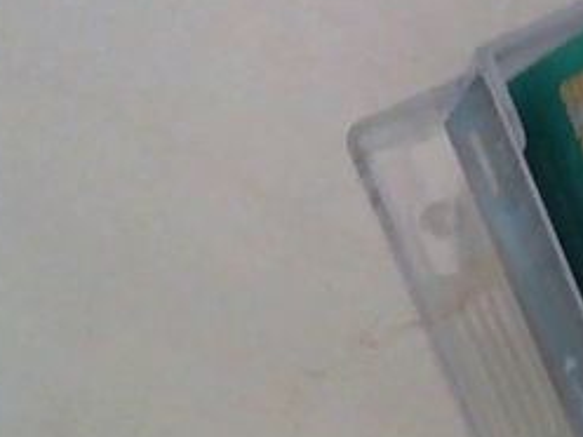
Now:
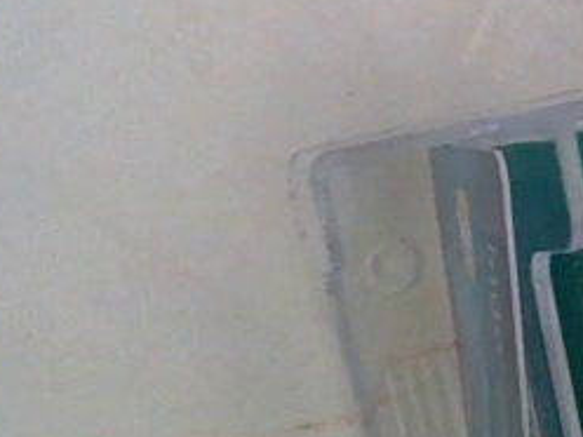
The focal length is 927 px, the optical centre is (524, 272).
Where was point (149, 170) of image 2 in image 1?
[275, 138]
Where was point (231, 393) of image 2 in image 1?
[353, 302]
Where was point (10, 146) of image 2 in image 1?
[178, 134]
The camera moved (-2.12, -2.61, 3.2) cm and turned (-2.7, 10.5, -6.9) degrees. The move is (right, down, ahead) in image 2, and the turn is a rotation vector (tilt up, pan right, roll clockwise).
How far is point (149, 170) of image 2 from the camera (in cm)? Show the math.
In image 1: (275, 138)
Lens distortion: small
Without the rotation = (275, 138) rotated by (2.7, -10.5, 6.9) degrees = (101, 40)
Parallax in y = 40 - 170 = -130 px
Pixels from centre = 40 - 272 = -232 px
Depth = (focal length · move down - pixels from centre · move ahead) / parallax = (927 · (-2.61) - (-232) · 3.2) / (-130) = (-2419.47 - (-742.4)) / (-130) = -1677.07 / (-130) = 12.9 cm
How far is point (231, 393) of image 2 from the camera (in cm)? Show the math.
In image 1: (353, 302)
Lens distortion: small
Without the rotation = (353, 302) rotated by (2.7, -10.5, 6.9) degrees = (170, 226)
Parallax in y = 226 - 393 = -167 px
Pixels from centre = 226 - 272 = -46 px
Depth = (focal length · move down - pixels from centre · move ahead) / parallax = (927 · (-2.61) - (-46) · 3.2) / (-167) = (-2419.47 - (-147.2)) / (-167) = -2272.27 / (-167) = 13.6 cm
